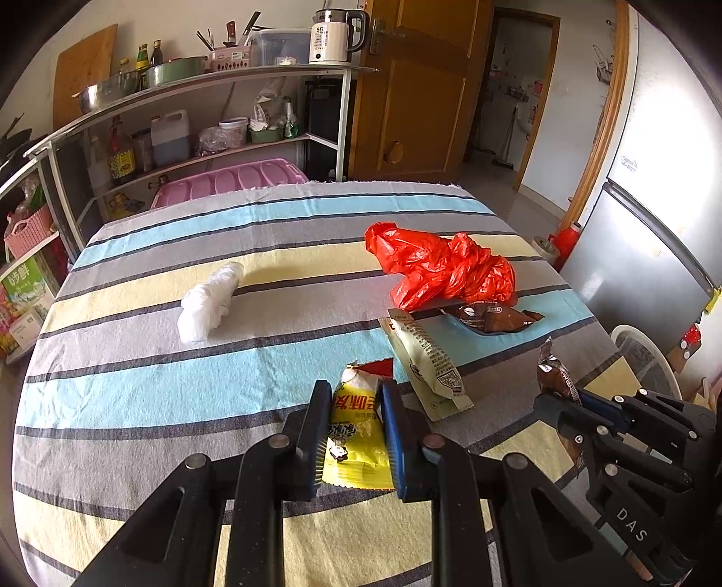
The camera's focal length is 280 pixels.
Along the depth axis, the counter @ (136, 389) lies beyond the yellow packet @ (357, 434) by 1.2 inches.
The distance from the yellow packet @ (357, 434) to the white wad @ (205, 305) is 4.9 inches.
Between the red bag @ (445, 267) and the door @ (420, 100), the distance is 51.1 inches.
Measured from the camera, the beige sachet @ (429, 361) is 6.3 inches away.
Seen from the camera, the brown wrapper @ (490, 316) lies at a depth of 7.6 inches.
